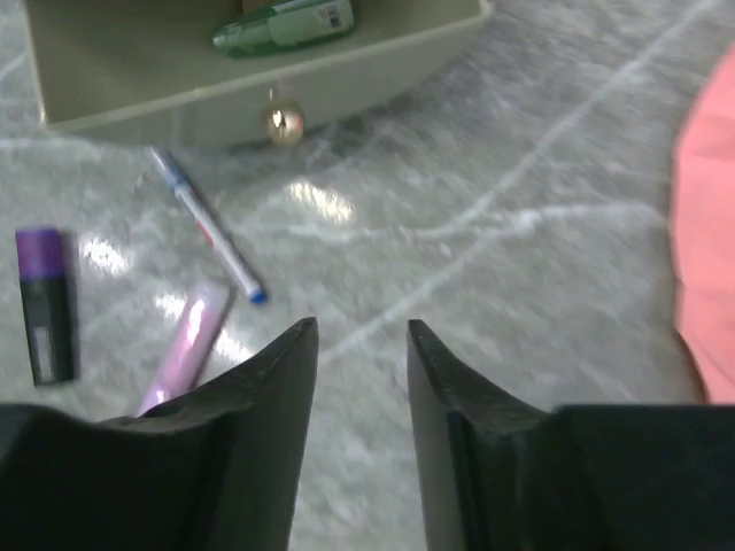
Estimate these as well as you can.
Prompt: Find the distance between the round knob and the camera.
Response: 23.5 cm from the camera.

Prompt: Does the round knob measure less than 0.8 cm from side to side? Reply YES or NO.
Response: NO

